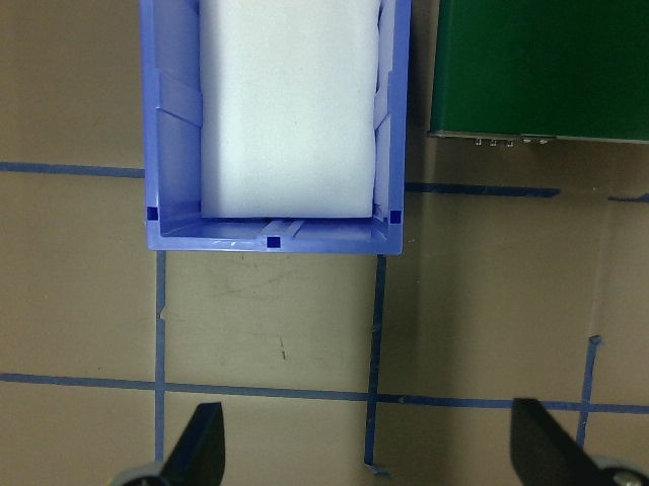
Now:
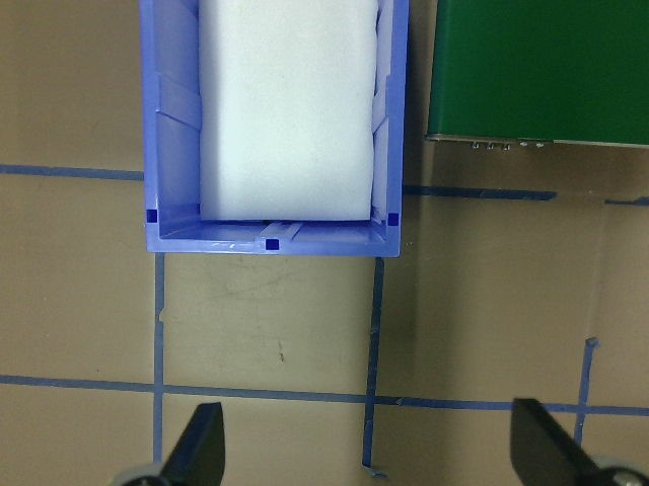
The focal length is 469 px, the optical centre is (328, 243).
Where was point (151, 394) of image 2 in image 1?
[153, 392]
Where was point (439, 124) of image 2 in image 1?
[441, 121]
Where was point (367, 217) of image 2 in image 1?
[369, 214]
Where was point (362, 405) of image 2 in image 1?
[364, 403]
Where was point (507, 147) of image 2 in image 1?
[510, 143]
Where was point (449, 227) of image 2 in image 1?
[452, 224]
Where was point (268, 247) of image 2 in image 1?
[269, 245]
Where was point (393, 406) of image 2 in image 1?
[395, 404]
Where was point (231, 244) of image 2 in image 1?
[232, 242]
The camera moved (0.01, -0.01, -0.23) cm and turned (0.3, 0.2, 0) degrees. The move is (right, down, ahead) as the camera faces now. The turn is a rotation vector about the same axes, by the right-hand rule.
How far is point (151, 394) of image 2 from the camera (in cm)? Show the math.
In image 1: (153, 392)
Lens distortion: small
Without the rotation = (153, 392) rotated by (-0.3, -0.2, 0) degrees = (151, 395)
Disparity in y = 395 - 394 = 1 px, too small to triangulate
Depth by eye ~ 53.1 cm
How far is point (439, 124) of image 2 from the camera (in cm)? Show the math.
In image 1: (441, 121)
Lens distortion: small
Without the rotation = (441, 121) rotated by (-0.3, -0.2, 0) degrees = (439, 124)
Disparity in x = 439 - 439 = 0 px, too small to triangulate
Depth by eye ~ 41.8 cm
